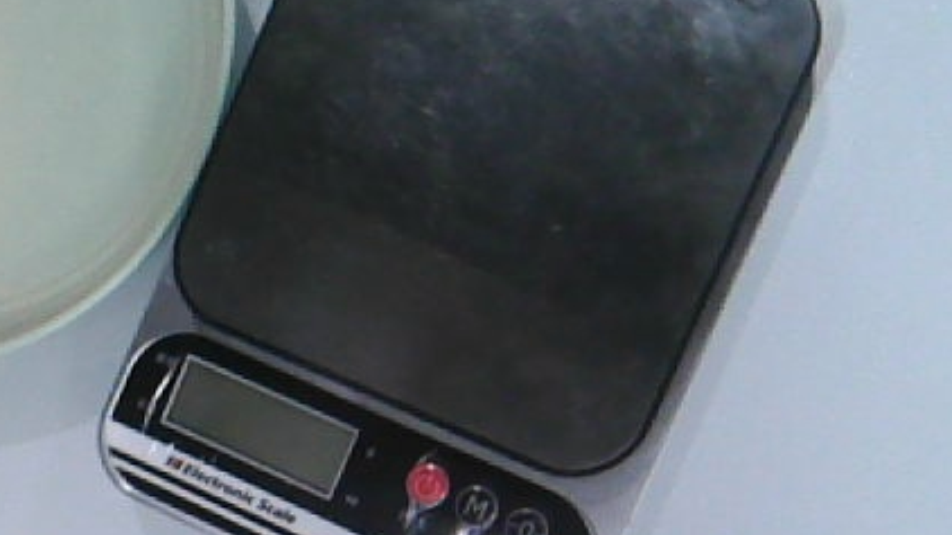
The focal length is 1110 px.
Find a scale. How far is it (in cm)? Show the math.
Location: (501, 145)
Endpoints: (216, 142), (698, 344)
Size in the image = √((698 − 216)² + (344 − 142)²) = 523 px
True size ≈ 13.8 cm
Depth = focal length × true size ÷ size in the image = 1110 × 13.8 ÷ 523 = 29.3 cm
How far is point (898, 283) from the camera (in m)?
0.309
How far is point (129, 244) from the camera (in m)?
0.324
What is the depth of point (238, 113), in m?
0.303
